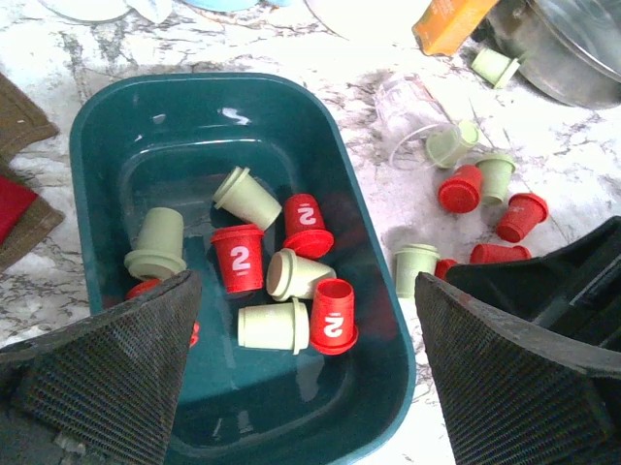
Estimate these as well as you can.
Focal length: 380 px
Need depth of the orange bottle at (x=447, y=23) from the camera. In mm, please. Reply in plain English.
The distance from the camera to the orange bottle at (x=447, y=23) is 379 mm.
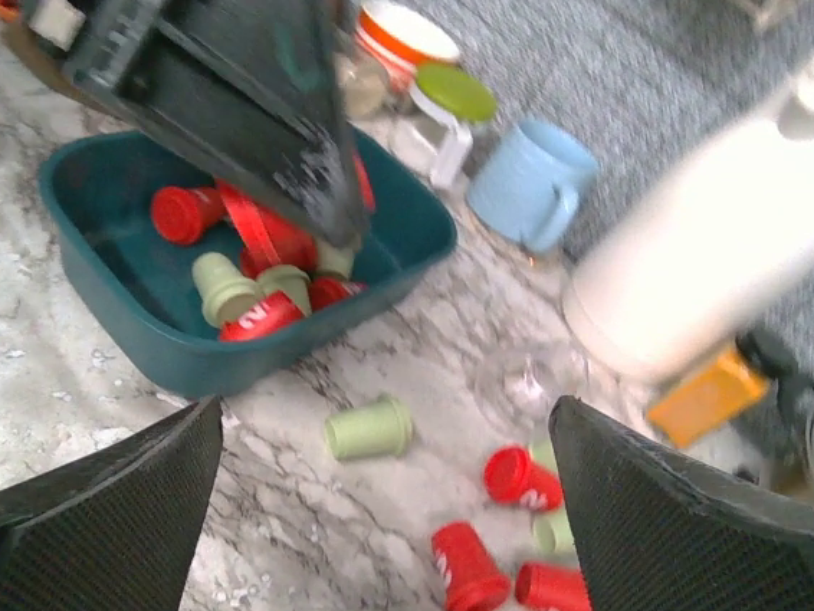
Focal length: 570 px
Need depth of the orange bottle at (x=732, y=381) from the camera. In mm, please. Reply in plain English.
The distance from the camera to the orange bottle at (x=732, y=381) is 396 mm.
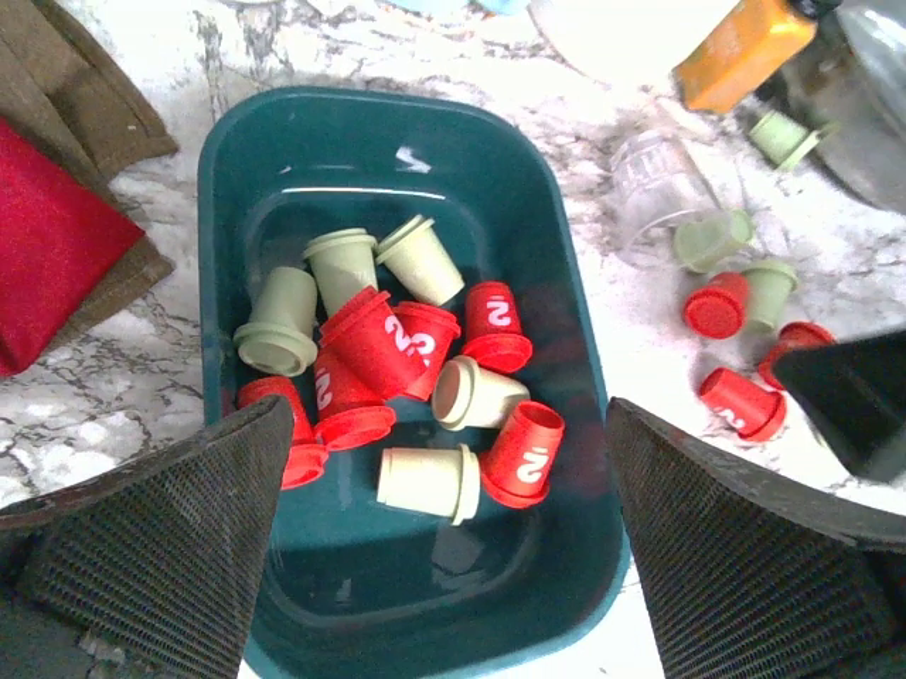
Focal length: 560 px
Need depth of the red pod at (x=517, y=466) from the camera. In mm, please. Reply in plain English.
The distance from the camera to the red pod at (x=517, y=466) is 250 mm.
